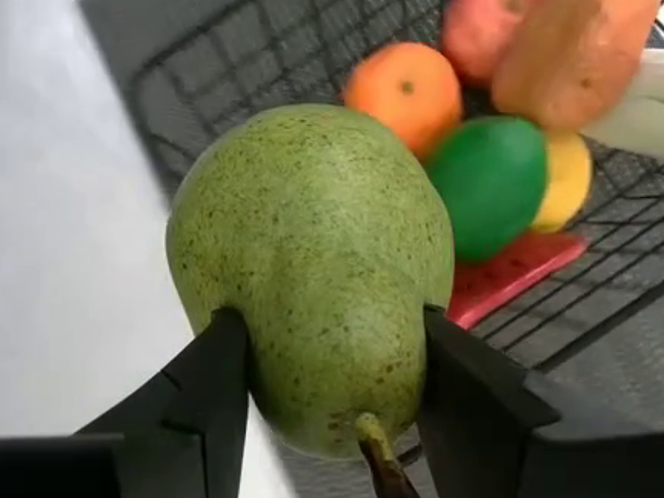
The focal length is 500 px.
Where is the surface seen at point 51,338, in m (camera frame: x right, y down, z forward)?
(-0.205, 0.066, 0.348)

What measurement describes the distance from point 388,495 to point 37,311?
361mm

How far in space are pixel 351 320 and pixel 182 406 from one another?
0.03 metres

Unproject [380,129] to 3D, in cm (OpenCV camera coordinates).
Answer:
(1.1, -2.8, 11.7)

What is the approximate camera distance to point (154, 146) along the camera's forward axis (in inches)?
14.39

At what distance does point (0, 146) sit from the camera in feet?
1.23

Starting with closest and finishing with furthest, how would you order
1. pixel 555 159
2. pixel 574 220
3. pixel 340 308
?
pixel 340 308 → pixel 555 159 → pixel 574 220

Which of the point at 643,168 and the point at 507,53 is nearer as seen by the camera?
the point at 507,53

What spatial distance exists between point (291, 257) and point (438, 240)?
0.118ft

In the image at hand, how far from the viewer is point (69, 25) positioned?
0.39m

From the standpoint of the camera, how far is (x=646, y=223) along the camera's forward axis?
33.0cm

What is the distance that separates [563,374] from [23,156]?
1.367 feet

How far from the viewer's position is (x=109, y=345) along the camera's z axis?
0.34 meters

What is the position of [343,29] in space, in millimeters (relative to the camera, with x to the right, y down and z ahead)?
(8, -161, 368)

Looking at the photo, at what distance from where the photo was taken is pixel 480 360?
8.1 cm

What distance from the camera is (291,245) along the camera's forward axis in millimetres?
97

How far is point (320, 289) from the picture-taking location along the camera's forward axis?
91 millimetres

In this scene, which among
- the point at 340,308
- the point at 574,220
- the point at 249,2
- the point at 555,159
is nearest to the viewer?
the point at 340,308

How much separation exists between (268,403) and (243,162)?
0.163 feet

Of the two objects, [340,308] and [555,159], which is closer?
[340,308]

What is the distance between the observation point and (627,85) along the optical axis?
26.2 centimetres

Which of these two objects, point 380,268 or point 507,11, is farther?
point 507,11

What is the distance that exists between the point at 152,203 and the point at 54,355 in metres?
0.13
